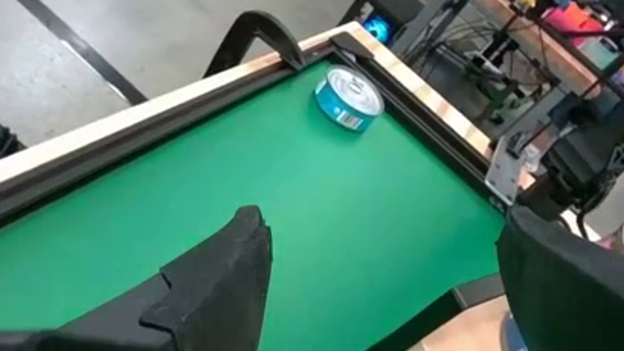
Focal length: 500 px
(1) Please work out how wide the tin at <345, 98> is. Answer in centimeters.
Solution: 8 cm
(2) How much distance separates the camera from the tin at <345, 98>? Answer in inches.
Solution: 23 in
